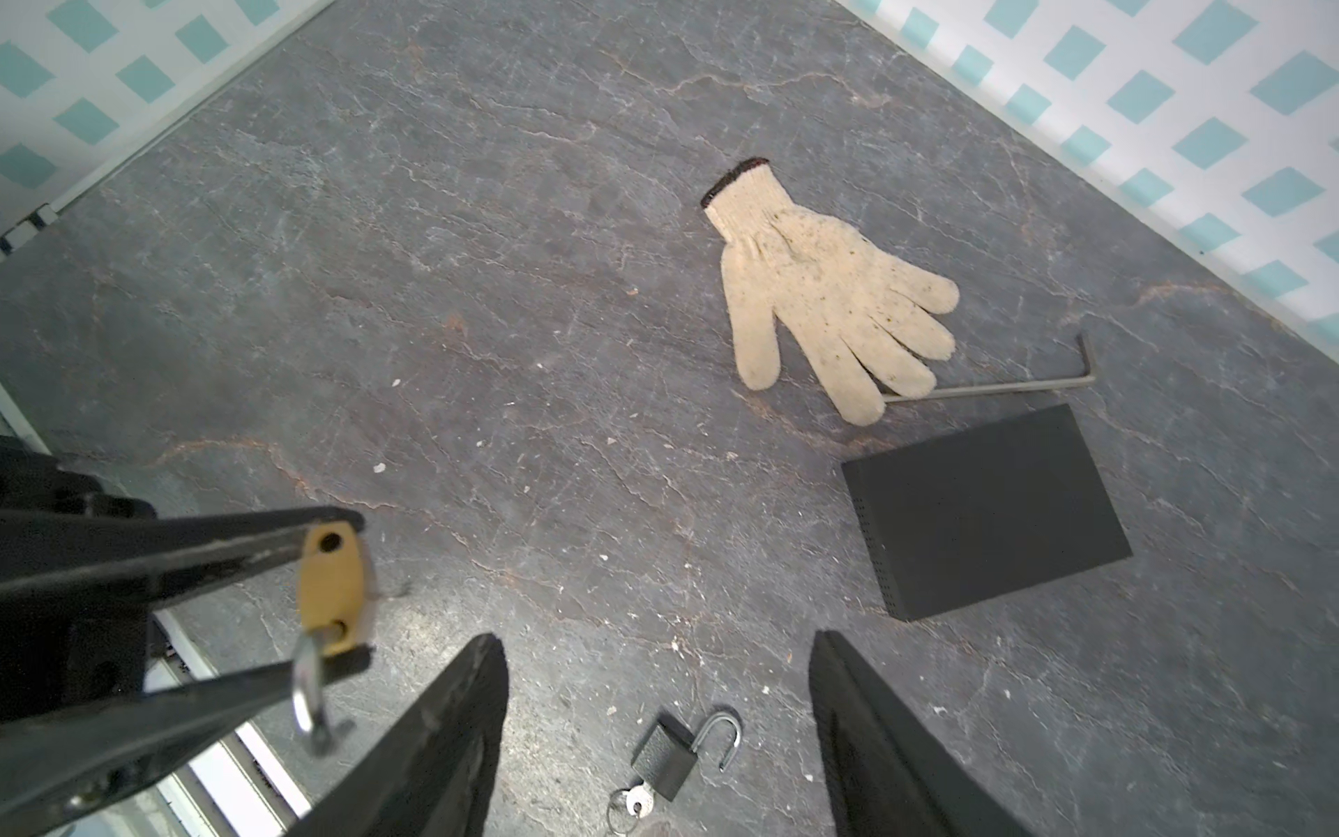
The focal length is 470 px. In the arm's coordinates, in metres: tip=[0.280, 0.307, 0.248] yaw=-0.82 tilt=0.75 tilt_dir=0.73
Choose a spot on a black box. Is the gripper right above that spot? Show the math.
Black box: pixel (983, 510)
Going straight down, the gripper lands at: (647, 584)
Error right in the image ≈ 0.222 m
Error up in the image ≈ 0.043 m
Image right, in the arm's axes = (cos(yaw), sin(yaw)) = (cos(-0.82), sin(-0.82)) = (0.682, -0.731)
Image up, in the arm's axes = (-sin(yaw), cos(yaw)) = (0.731, 0.682)
Move = error right · image right + error up · image up = 0.222 · (0.682, -0.731) + 0.043 · (0.731, 0.682) = (0.183, -0.133) m
Target = tip + move = (0.280, 0.307) + (0.183, -0.133) = (0.463, 0.174) m
Length of the move = √(0.183² + (-0.133)²) = 0.226 m
Lined up (within 0.02 m)? 0.226 ≥ 0.02, so no
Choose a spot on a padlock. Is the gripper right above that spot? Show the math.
Padlock: pixel (667, 754)
Going straight down, the gripper lands at: (647, 584)
Error right in the image ≈ 0.012 m
Error up in the image ≈ -0.092 m
Image right, in the arm's axes = (cos(yaw), sin(yaw)) = (cos(-0.82), sin(-0.82)) = (0.682, -0.731)
Image up, in the arm's axes = (-sin(yaw), cos(yaw)) = (0.731, 0.682)
Move = error right · image right + error up · image up = 0.012 · (0.682, -0.731) + (-0.092) · (0.731, 0.682) = (-0.059, -0.072) m
Target = tip + move = (0.280, 0.307) + (-0.059, -0.072) = (0.221, 0.235) m
Length of the move = √((-0.059)² + (-0.072)²) = 0.093 m
Lined up (within 0.02 m)? 0.093 ≥ 0.02, so no
